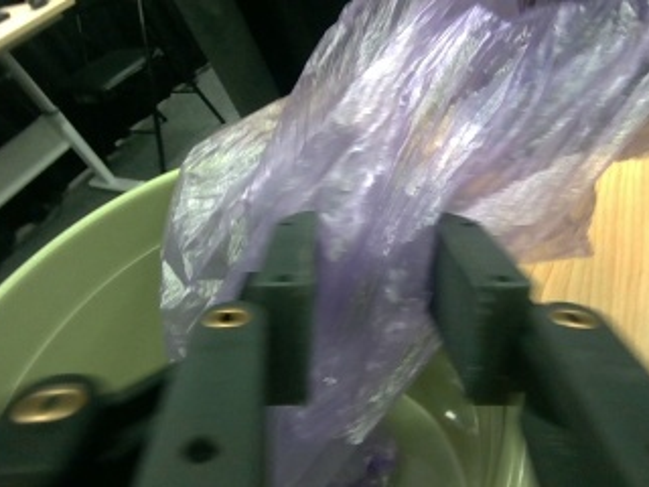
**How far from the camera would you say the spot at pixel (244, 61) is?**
Depth: 54.9 in.

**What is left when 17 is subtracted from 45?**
Subtracting 17 from 45 leaves 28.

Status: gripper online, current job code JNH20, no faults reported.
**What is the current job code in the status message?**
The current job code is JNH20.

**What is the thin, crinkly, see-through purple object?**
It looks like a plastic bag.

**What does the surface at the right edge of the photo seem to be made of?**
It seems to be made of light-coloured wood.

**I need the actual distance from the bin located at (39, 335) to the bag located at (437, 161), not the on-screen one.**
Approximately 7.7 in.

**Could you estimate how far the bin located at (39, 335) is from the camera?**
It's roughly 8.0 in from the lens.

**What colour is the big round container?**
The container is light green.

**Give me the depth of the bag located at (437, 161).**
Around 4.2 in.

